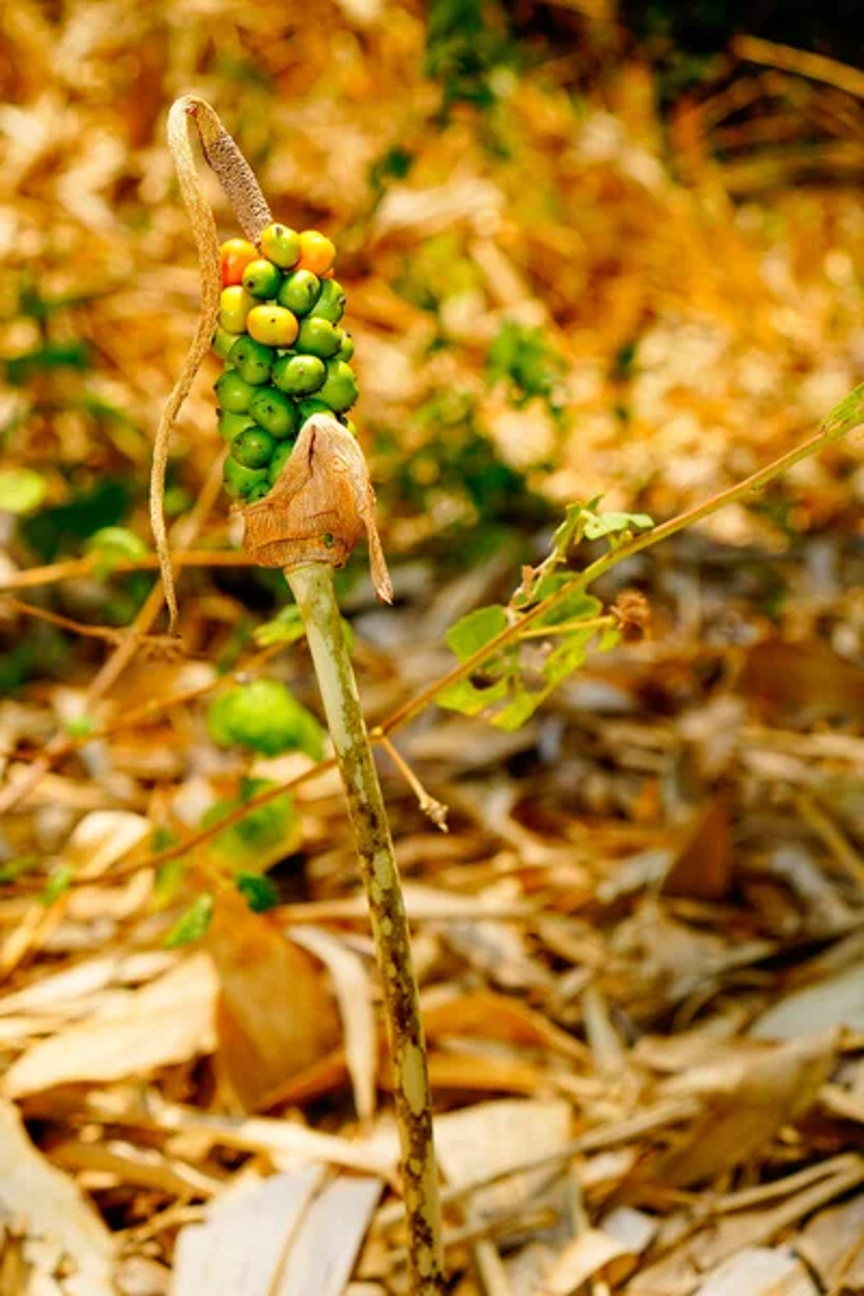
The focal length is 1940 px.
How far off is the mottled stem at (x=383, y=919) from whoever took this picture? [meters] 0.397 meters
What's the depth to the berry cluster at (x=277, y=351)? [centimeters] 37.2 centimeters
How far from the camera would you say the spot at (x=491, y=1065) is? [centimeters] 59.1 centimeters
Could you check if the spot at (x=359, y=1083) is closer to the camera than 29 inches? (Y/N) Y
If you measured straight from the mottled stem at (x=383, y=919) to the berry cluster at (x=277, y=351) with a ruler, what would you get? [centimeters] 11.7 centimeters
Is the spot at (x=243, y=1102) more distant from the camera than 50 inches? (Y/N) N
